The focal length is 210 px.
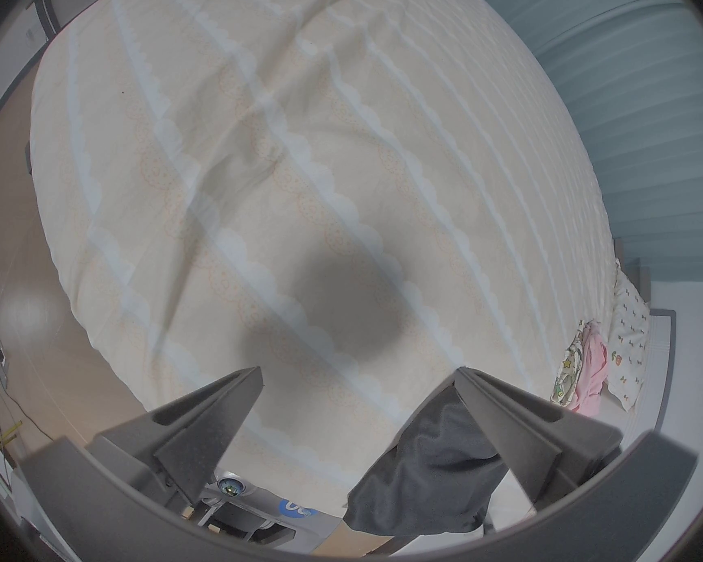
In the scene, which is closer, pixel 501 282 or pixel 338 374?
pixel 338 374

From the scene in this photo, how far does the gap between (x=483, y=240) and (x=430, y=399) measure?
6.80 inches

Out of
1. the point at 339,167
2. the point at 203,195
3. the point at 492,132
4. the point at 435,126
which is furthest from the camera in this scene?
the point at 492,132

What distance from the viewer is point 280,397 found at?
134mm

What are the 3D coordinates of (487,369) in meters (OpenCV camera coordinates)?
(0.159, 0.105, 0.210)

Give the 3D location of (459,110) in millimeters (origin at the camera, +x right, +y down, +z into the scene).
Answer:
(132, -207, 192)

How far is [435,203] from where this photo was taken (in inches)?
6.97

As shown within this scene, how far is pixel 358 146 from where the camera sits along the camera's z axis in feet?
0.489

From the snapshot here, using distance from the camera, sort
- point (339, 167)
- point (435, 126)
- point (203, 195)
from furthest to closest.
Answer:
1. point (435, 126)
2. point (339, 167)
3. point (203, 195)

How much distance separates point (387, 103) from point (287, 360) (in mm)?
234

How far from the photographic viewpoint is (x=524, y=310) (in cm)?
23.7

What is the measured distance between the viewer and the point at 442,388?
0.620ft

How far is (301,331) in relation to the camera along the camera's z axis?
0.140m

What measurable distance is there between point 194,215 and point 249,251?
42 mm

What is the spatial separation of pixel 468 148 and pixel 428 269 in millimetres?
158

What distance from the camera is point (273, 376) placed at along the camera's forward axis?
0.133 metres

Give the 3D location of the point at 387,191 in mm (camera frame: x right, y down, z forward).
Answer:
(29, -72, 160)

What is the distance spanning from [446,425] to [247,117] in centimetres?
31.4

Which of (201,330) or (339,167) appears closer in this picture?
(201,330)

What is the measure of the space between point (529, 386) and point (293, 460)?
0.360m

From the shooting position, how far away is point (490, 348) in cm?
21.2

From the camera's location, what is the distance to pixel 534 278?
0.807ft

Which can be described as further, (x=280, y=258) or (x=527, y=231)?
(x=527, y=231)
